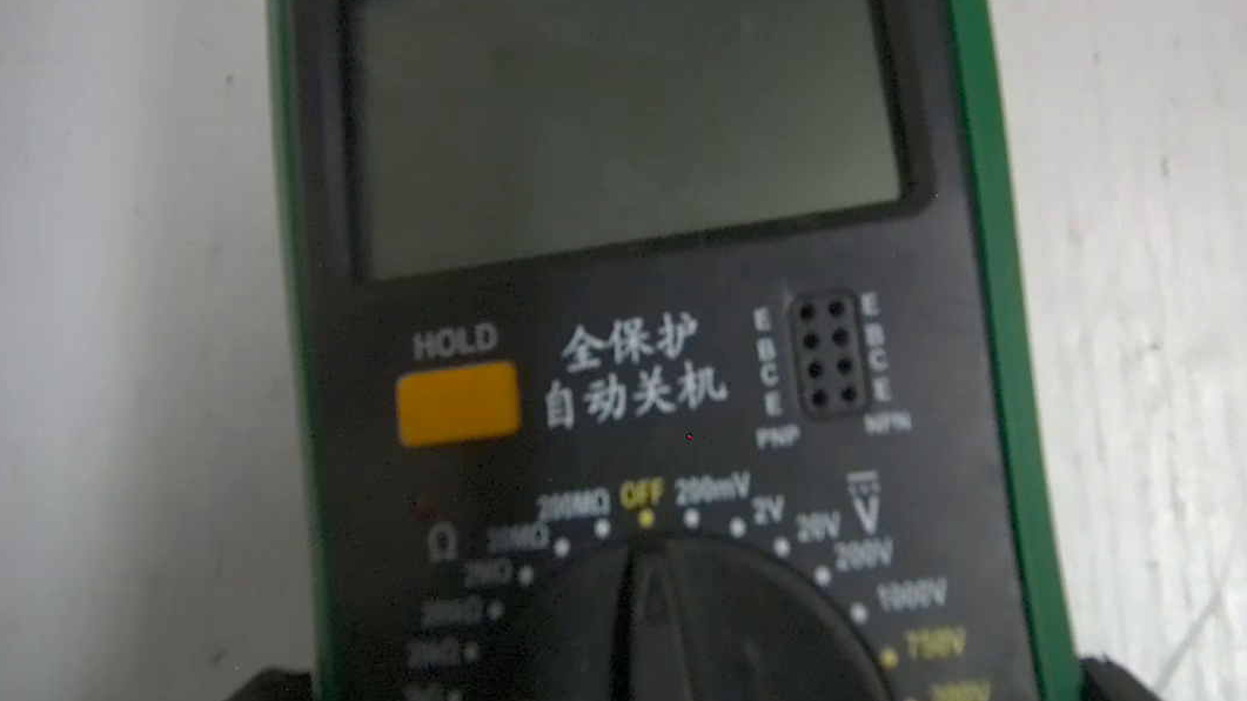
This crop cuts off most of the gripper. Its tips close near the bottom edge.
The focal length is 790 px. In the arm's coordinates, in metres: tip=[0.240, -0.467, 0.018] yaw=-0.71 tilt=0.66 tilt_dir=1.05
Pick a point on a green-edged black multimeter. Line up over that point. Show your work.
Green-edged black multimeter: at (624, 86)
Where the gripper would land: (689, 699)
Offset right in the picture ~ -0.004 m
Offset up in the picture ~ 0.066 m
Picture right, in the arm's axes = (cos(yaw), sin(yaw)) = (cos(-0.71), sin(-0.71)) = (0.758, -0.652)
Picture up, in the arm's axes = (-sin(yaw), cos(yaw)) = (0.652, 0.758)
Move = offset right * picture right + offset up * picture up = -0.004 * (0.758, -0.652) + 0.066 * (0.652, 0.758) = (0.040, 0.053) m
Goal = tip + move = (0.240, -0.467) + (0.040, 0.053) = (0.280, -0.414) m
Distance to move = sqrt(0.040**2 + 0.053**2) = 0.066 m
Already lined up (within 0.02 m)? 0.066 >= 0.02, so no
